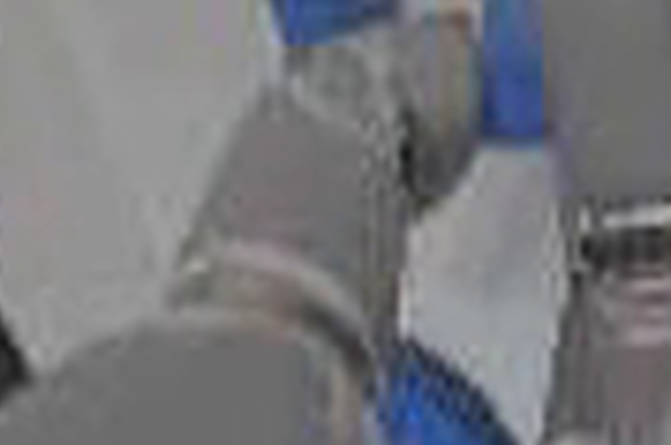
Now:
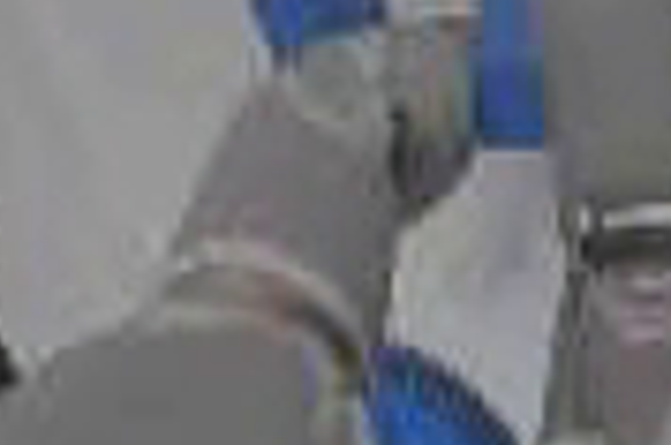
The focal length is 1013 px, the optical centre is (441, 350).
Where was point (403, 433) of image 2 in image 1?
[403, 424]
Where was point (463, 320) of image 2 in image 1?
[464, 315]
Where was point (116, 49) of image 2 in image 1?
[129, 28]
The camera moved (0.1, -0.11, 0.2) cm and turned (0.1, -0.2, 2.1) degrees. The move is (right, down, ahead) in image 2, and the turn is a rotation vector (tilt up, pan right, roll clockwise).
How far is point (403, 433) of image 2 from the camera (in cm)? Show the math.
Match in image 1: (403, 424)
Lens distortion: too large to triangulate
Estimated depth ≈ 22.9 cm
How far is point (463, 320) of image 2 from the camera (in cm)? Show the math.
Match in image 1: (464, 315)
Lens distortion: too large to triangulate
Estimated depth ≈ 21.7 cm
